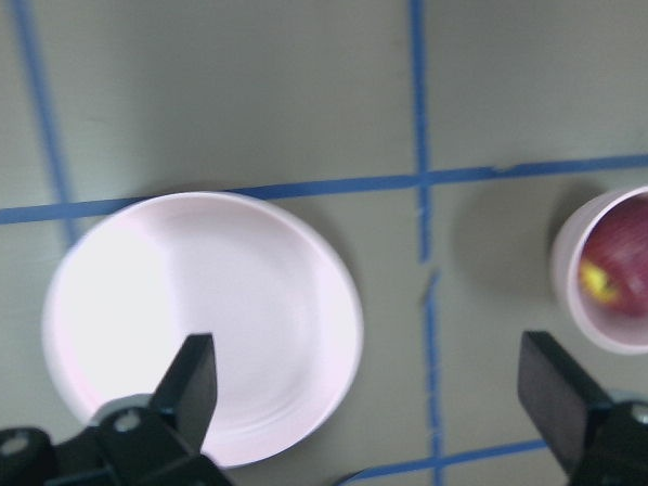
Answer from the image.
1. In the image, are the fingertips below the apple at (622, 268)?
Yes.
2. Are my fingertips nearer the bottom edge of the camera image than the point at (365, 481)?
No.
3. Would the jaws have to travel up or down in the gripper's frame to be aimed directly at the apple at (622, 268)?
Move the gripper down.
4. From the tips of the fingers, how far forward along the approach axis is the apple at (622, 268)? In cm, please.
About 18.9 cm.
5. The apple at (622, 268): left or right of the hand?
I'm going with right.
